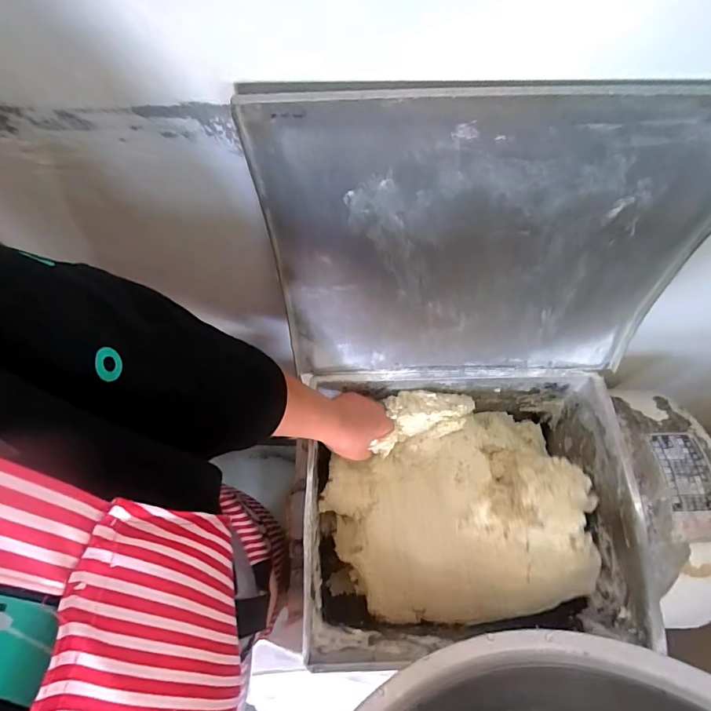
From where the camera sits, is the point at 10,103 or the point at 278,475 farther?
the point at 278,475

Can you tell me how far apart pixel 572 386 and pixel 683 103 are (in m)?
0.400

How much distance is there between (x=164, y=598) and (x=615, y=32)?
51.4 centimetres

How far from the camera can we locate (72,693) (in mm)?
172

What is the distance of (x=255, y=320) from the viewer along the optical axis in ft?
1.949

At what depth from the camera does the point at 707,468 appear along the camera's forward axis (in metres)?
0.606

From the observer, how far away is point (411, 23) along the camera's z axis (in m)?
0.260

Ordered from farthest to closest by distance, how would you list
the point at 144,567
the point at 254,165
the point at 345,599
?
the point at 345,599
the point at 254,165
the point at 144,567

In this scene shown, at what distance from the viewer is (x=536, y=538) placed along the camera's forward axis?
54.6 centimetres

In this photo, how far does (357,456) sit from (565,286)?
32.1 centimetres

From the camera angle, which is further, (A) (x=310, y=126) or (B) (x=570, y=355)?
(B) (x=570, y=355)

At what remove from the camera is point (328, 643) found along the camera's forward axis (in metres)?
0.533

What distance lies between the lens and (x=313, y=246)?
0.431 metres

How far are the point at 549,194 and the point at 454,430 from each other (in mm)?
343

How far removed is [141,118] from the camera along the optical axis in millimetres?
316

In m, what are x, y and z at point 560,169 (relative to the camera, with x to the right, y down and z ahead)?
(0.164, -0.149, 0.355)

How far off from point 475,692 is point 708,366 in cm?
71.0

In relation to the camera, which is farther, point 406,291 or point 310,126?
point 406,291

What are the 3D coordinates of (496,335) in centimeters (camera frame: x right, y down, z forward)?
(17.5, -2.5, 55.0)

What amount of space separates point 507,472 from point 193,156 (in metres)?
0.571

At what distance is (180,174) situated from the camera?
1.206 feet

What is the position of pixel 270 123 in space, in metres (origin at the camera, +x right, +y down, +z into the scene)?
(-0.058, -0.159, 0.304)

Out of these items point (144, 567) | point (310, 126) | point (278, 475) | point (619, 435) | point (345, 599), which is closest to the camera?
point (144, 567)
